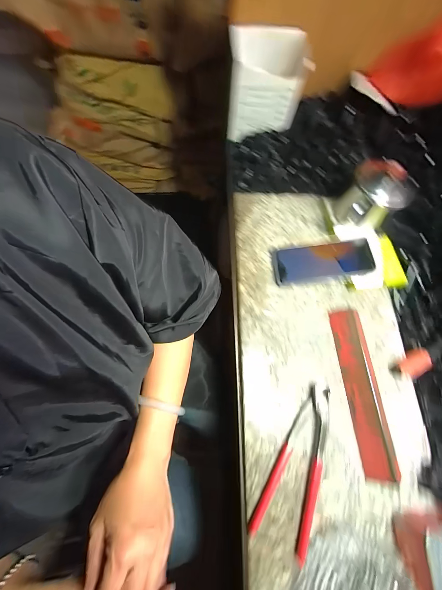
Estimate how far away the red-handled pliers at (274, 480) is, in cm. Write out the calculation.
Opposite edges: (328, 388), (296, 559)
Real size across the view ≈ 22.7 cm
Size in the image = √((328 - 296)² + (559 - 388)²) = 174 px
Focal length ≈ 240 px
Depth = focal length × real size / size in the image = 240 × 22.7 / 174 = 31.3 cm
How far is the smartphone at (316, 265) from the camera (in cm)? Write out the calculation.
Opposite edges: (272, 268), (373, 257)
Real size across the view ≈ 16.9 cm
Size in the image = √((373 - 272)² + (268 - 257)²) = 102 px
Depth = focal length × real size / size in the image = 240 × 16.9 / 102 = 39.8 cm
